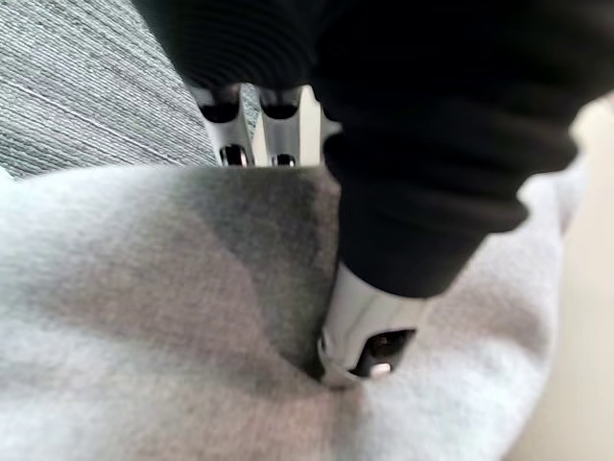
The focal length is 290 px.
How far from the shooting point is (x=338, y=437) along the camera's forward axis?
91 millimetres

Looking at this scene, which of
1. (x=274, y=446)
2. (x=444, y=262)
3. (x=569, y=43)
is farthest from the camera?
(x=274, y=446)

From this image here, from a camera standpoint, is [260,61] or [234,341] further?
[234,341]

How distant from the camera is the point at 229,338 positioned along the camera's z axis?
0.097m

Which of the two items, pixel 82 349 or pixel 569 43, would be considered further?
pixel 82 349

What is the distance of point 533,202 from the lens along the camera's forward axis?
0.370ft

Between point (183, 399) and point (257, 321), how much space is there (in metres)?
0.031

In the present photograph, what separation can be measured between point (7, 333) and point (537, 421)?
0.588 feet

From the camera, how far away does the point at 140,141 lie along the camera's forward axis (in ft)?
1.076

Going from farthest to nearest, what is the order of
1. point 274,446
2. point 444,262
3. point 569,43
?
1. point 274,446
2. point 444,262
3. point 569,43

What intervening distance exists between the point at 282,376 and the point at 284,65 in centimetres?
8.9

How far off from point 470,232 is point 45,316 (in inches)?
4.77

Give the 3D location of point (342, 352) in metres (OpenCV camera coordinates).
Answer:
(0.008, 0.034, 0.086)

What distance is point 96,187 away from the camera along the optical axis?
0.097 metres

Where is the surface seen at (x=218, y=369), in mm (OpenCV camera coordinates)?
(-31, 42, 93)

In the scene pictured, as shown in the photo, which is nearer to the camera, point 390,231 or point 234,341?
point 390,231

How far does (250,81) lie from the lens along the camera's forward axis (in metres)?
0.077

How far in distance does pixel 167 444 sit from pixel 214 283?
47mm

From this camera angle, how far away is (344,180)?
61 mm

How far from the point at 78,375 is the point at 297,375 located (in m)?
0.065

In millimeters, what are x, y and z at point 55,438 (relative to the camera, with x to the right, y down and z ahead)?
(-72, 56, 79)

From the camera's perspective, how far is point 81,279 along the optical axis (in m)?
0.096

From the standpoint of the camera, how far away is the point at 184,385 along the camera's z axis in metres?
0.090
